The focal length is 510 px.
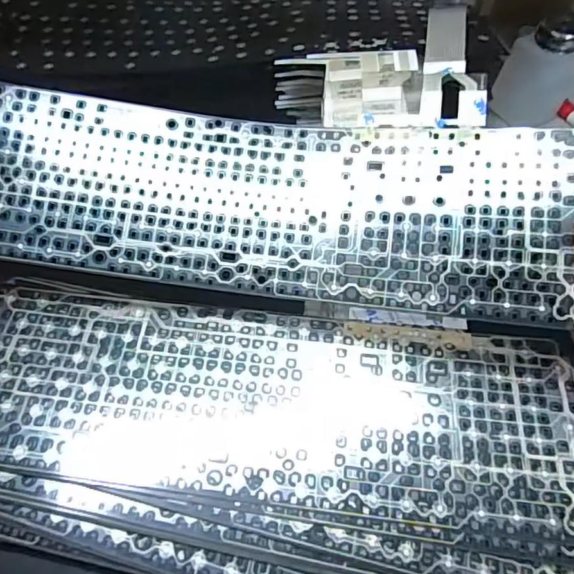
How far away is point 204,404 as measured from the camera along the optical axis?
0.33m

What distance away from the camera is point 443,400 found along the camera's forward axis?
13.26 inches

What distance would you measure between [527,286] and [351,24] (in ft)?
0.87

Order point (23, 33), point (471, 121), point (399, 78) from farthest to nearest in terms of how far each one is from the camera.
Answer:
point (23, 33), point (399, 78), point (471, 121)

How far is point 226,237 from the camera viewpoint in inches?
13.36

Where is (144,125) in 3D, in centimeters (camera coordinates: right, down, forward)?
(-10.1, -11.5, 34.8)

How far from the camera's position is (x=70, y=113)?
13.48 inches

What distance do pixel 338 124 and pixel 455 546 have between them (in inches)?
10.70

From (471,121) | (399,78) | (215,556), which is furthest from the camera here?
(399,78)

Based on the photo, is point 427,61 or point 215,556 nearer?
point 215,556

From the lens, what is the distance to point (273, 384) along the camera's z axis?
34.0 cm

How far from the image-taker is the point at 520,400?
0.34 meters

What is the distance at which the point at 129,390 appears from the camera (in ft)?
1.10

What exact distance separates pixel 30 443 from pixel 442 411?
25.8 cm

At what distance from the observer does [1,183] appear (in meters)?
0.34

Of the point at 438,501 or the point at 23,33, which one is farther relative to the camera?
the point at 23,33

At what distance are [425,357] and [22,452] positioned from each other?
263 millimetres

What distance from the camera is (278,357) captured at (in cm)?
34.8

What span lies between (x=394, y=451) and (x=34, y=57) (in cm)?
43.1

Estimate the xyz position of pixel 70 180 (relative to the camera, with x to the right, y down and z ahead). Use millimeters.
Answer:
(-149, -74, 339)

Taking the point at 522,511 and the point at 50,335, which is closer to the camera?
the point at 522,511

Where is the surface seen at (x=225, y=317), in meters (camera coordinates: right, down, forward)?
(-0.044, 0.021, 0.361)

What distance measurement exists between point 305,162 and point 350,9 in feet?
0.65
